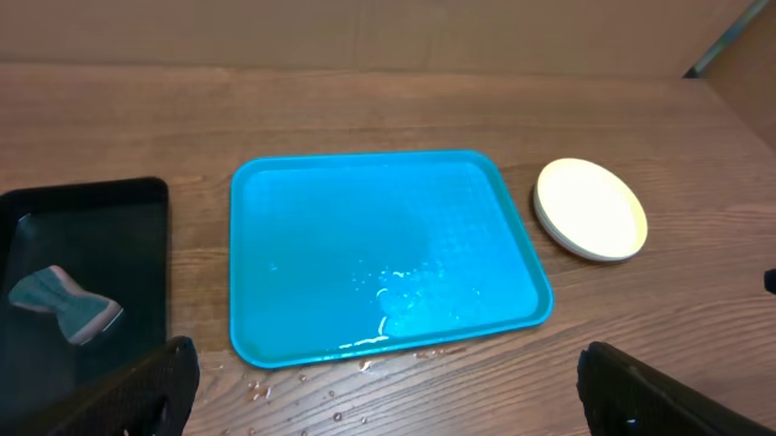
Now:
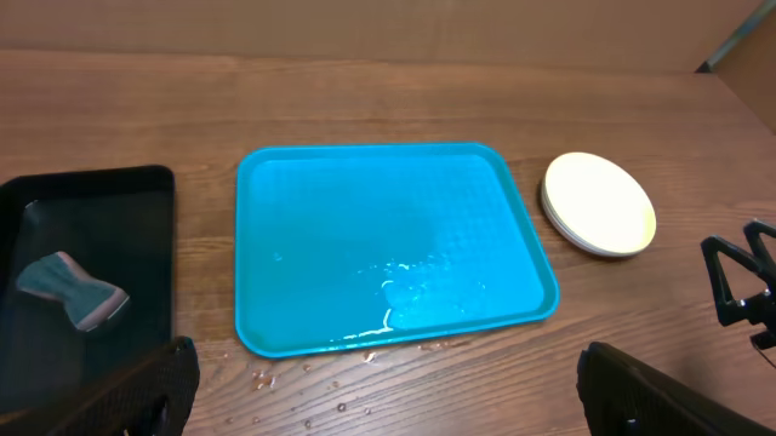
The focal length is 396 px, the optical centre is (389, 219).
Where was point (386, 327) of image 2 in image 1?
[381, 335]
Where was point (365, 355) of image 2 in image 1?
[361, 364]
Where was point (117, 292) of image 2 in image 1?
[110, 305]
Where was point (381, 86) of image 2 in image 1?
[374, 95]
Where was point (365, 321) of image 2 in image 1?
[360, 330]
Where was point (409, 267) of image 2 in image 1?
[403, 274]
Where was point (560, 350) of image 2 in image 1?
[556, 355]
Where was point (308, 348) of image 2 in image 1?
[304, 357]
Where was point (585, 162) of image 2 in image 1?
[576, 168]
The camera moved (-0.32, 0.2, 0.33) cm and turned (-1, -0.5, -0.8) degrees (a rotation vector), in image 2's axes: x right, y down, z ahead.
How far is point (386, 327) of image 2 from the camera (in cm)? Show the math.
Match in image 1: (381, 335)
Lens distortion: small
Without the rotation = (381, 335) rotated by (1, 0.5, 0.8) degrees = (383, 327)
Shift in x = 383 − 386 = -3 px, too small to triangulate
Depth by eye ≈ 47.4 cm
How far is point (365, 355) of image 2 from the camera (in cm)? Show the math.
Match in image 1: (361, 364)
Lens distortion: small
Without the rotation = (361, 364) rotated by (1, 0.5, 0.8) degrees = (363, 356)
Shift in x = 363 − 365 = -2 px, too small to triangulate
Depth by eye ≈ 45.5 cm
